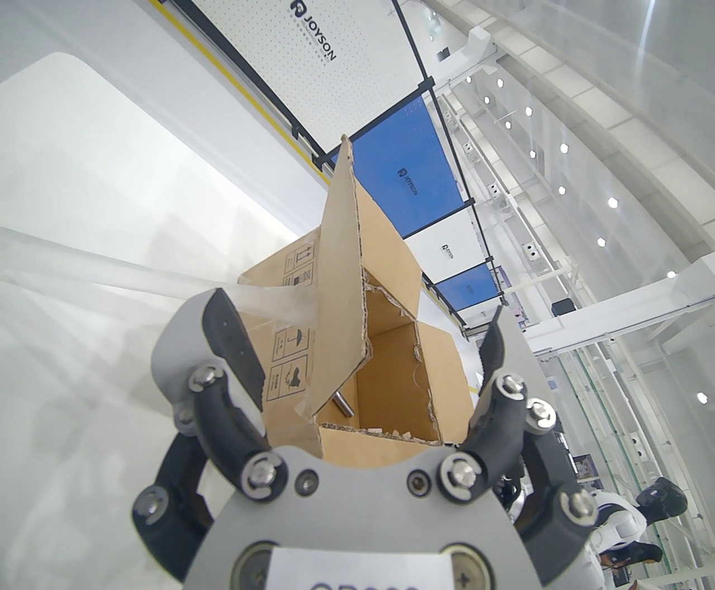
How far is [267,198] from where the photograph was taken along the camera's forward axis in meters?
1.590

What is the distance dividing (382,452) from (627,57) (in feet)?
29.157

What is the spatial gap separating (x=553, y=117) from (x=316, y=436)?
934.8 cm

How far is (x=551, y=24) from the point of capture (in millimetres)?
6044

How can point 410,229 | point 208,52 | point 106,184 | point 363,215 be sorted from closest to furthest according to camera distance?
1. point 106,184
2. point 363,215
3. point 208,52
4. point 410,229

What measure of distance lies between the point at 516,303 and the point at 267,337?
7730 mm

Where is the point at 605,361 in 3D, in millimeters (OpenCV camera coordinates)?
(6437, 1806, 6828)

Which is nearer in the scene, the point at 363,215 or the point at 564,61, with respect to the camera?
the point at 363,215

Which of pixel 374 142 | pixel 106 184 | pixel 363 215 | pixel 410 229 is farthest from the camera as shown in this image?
pixel 410 229

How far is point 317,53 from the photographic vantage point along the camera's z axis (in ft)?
5.754

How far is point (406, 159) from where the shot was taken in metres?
2.494

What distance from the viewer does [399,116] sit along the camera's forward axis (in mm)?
2160

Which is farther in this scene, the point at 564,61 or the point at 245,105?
the point at 564,61

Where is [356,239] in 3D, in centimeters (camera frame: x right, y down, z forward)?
(-0.5, -3.5, 16.9)

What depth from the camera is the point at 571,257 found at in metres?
6.816

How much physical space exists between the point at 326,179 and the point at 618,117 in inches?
292.81

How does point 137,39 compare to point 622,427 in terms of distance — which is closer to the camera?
point 137,39

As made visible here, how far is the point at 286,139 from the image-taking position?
6.866ft

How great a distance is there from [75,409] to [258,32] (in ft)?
7.647

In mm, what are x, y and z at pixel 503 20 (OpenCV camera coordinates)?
(4056, -8114, 7183)

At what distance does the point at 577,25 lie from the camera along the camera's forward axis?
547.5 centimetres

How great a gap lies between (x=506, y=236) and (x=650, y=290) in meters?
3.274

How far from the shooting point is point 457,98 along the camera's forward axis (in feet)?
26.161
